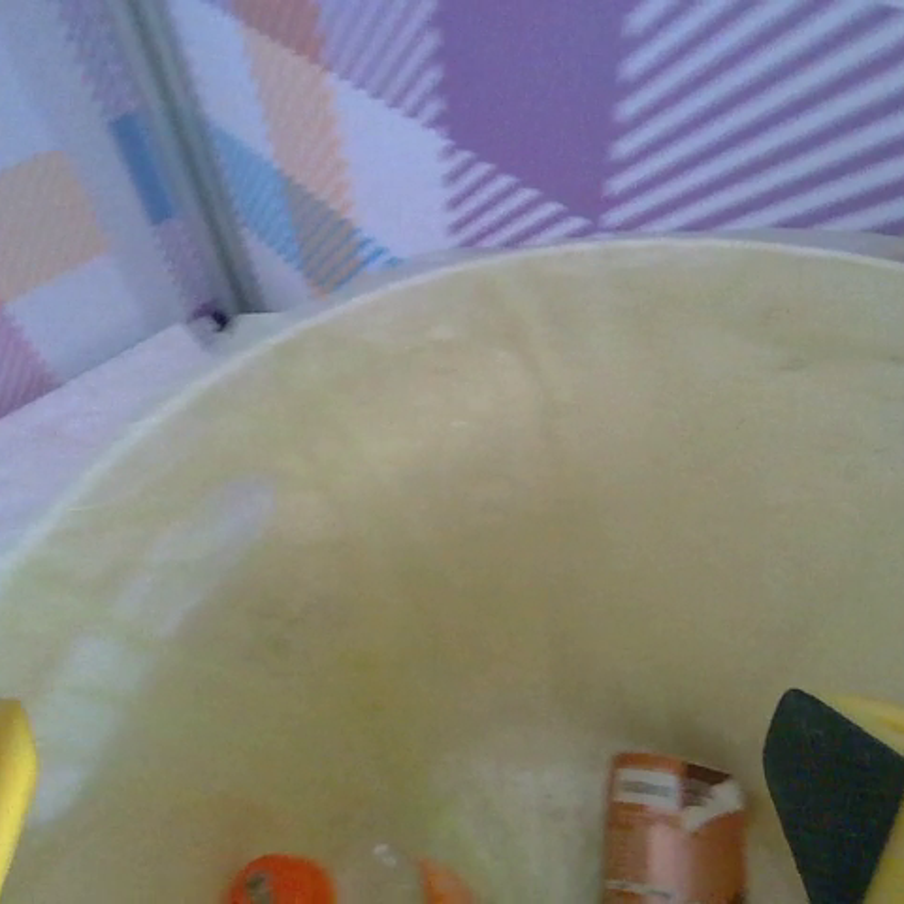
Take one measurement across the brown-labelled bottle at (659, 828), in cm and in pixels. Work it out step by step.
Physical size ~ 5.7 cm
Opposite edges: (605, 828), (746, 828)
Size in pixels = 746 - 605 = 141 px
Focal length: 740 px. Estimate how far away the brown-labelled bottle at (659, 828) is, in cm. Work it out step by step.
Distance from the camera = focal length * physical size / size in pixels = 740 * 5.7 / 141 = 29.9 cm
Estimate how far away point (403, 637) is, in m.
0.27
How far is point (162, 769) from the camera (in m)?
0.19
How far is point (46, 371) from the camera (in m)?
0.60
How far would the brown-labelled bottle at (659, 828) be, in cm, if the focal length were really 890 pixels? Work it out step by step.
Distance from the camera = focal length * physical size / size in pixels = 890 * 5.7 / 141 = 36.0 cm
